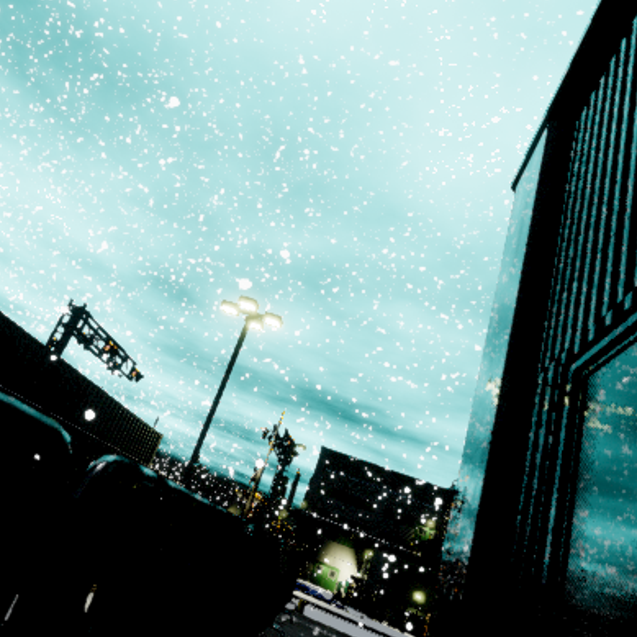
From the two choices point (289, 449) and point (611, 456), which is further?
point (289, 449)

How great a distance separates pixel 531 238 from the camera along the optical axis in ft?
14.3

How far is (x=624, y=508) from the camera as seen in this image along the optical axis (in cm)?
250

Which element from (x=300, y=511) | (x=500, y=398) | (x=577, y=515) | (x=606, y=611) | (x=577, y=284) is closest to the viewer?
(x=606, y=611)

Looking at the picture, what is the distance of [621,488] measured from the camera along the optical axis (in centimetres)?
258

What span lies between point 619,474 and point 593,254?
54.5 inches

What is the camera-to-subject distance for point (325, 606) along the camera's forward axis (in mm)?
34692

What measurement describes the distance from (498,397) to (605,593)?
1.54 meters

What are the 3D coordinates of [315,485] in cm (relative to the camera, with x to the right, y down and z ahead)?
(-88, 2026, 6524)

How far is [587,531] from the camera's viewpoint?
9.17 feet

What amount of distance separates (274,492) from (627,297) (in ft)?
124

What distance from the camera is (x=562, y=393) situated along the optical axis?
3358mm

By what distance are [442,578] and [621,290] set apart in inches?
95.3

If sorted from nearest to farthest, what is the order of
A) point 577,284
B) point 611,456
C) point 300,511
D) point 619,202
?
1. point 611,456
2. point 619,202
3. point 577,284
4. point 300,511

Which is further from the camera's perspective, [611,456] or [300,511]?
[300,511]

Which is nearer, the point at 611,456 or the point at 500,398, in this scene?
the point at 611,456

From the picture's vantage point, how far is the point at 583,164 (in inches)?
166

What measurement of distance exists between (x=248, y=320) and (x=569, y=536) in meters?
17.7

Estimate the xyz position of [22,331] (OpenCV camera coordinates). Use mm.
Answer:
(-5301, 224, 8737)

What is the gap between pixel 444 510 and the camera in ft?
211

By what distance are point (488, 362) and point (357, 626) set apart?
3402 centimetres

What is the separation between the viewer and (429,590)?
46.7 meters

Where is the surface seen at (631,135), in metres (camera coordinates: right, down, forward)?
(1.82, -1.10, 3.34)
